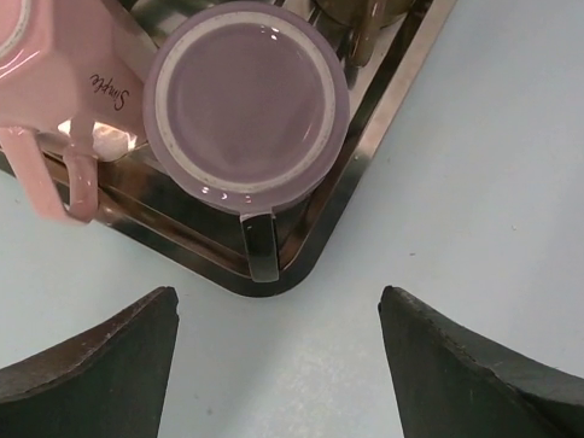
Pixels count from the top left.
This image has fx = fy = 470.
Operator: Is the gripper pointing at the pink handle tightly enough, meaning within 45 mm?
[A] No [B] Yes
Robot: A
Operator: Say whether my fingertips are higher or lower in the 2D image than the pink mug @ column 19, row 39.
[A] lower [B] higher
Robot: A
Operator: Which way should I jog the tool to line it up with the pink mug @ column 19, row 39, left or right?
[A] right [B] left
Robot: B
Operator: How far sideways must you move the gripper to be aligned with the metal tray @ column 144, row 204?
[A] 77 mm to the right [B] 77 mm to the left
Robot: B
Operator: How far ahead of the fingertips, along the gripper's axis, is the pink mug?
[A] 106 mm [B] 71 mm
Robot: B
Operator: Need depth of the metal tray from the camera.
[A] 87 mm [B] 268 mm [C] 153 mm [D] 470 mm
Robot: B
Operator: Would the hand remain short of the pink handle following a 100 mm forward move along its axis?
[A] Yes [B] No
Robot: B
